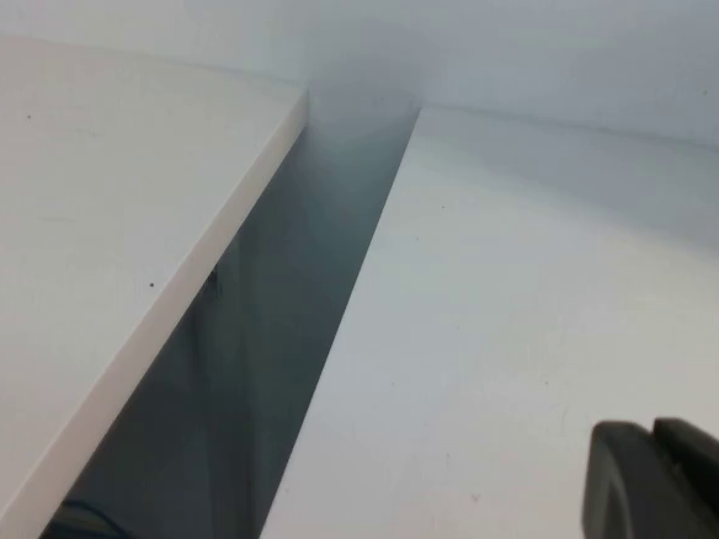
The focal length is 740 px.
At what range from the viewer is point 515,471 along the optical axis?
0.310 m

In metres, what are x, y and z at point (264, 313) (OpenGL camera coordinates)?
(-0.102, -0.047, -0.794)

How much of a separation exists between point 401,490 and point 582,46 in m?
0.403

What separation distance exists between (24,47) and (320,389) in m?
0.484

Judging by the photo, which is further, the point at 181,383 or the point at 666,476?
the point at 181,383

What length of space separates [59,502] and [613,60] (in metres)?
0.482

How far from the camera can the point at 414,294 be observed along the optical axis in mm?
405

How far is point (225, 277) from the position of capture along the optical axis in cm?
68.8

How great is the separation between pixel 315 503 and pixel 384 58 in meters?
0.413

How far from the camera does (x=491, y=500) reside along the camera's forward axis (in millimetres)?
297

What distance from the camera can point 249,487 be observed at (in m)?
0.913

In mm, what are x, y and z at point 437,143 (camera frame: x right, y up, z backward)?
(59, 95, -564)

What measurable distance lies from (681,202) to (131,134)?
386 millimetres

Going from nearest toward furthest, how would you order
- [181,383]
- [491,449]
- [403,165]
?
[491,449] < [403,165] < [181,383]

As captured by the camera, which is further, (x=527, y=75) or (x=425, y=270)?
(x=527, y=75)

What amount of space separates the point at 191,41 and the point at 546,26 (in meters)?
0.290

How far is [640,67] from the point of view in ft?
1.863

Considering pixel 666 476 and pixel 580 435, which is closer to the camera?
pixel 666 476

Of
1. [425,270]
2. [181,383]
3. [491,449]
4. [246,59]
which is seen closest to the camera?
[491,449]

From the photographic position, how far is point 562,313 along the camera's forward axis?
401 mm

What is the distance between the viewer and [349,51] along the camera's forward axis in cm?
60.8

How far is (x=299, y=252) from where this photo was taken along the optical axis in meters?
0.737

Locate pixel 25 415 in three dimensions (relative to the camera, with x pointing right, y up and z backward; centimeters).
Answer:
(-14.1, -6.2, -31.5)
